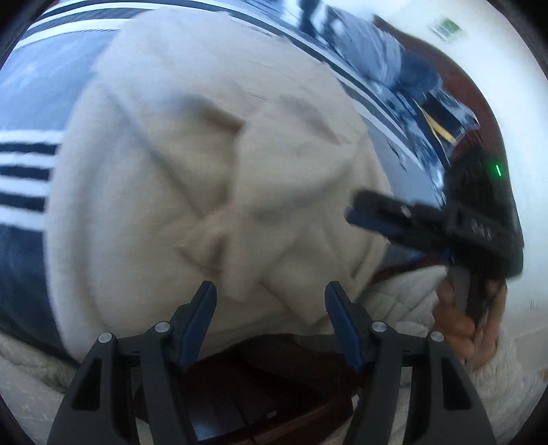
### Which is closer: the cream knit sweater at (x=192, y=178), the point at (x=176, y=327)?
When the cream knit sweater at (x=192, y=178) and the point at (x=176, y=327) are compared by distance to the camera, the closer is the point at (x=176, y=327).

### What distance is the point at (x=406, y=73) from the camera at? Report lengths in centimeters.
The camera sees the point at (x=406, y=73) at a depth of 59.7 cm.

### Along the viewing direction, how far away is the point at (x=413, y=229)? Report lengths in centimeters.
The point at (x=413, y=229) is at a depth of 13.1 cm.

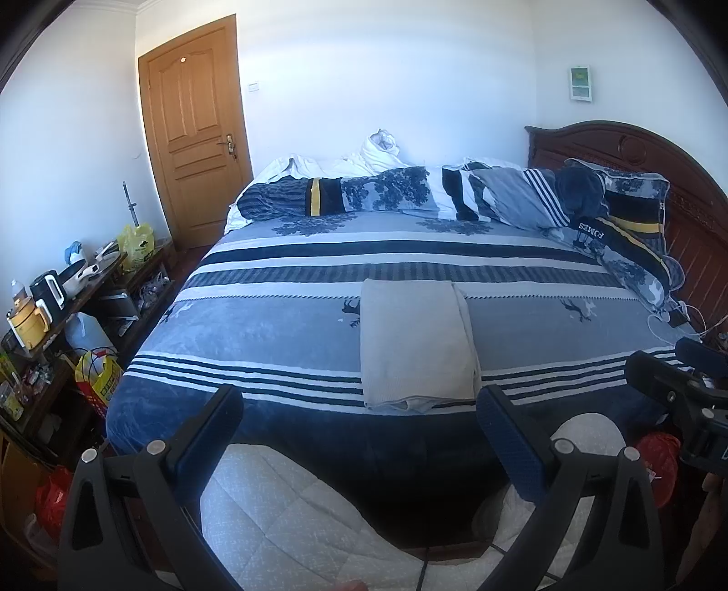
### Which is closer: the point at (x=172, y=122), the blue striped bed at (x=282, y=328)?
When the point at (x=172, y=122) and the blue striped bed at (x=282, y=328) are compared by distance to the camera, the closer is the blue striped bed at (x=282, y=328).

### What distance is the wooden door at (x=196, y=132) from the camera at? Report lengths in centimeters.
The camera sees the wooden door at (x=196, y=132) at a depth of 168.5 cm.

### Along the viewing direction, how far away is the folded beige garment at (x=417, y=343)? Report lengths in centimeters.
The folded beige garment at (x=417, y=343) is at a depth of 51.7 cm.

